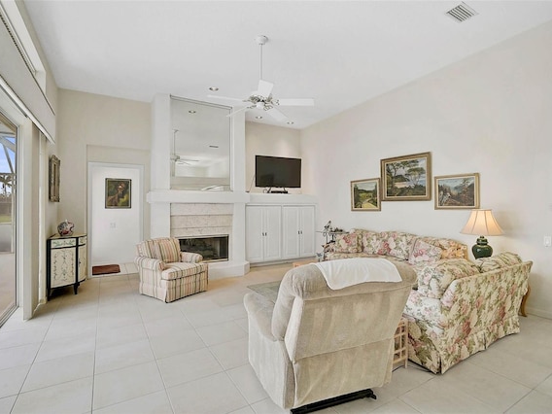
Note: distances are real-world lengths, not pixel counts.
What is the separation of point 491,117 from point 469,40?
3.41 ft

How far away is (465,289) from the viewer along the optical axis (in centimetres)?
235

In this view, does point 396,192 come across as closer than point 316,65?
No

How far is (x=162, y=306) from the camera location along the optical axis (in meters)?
3.99

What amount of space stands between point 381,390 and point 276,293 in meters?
2.60

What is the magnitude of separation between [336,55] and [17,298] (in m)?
5.33

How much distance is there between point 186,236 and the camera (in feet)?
18.6

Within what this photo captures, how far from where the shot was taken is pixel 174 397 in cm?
206

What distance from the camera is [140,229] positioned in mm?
5994

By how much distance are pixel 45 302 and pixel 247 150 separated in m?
4.82

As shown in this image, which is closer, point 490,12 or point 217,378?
point 217,378

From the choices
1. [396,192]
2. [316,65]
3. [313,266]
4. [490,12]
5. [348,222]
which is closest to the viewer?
[313,266]

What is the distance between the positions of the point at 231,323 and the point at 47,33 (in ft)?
13.6

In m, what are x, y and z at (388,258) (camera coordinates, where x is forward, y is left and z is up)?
(4.82, -1.82, -0.83)

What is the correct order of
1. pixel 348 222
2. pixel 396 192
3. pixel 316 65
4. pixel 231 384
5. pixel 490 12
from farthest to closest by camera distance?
pixel 348 222, pixel 396 192, pixel 316 65, pixel 490 12, pixel 231 384

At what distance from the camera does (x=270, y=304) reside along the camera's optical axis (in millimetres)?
2326

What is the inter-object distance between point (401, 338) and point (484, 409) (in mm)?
649

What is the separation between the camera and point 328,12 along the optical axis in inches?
127

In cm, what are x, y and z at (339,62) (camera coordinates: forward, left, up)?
(437, -94, 213)

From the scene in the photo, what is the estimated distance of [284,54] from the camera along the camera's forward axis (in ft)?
13.5

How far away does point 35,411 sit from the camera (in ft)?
6.24

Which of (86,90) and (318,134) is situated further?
(318,134)

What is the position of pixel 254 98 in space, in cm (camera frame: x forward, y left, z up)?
(383, 29, 140)
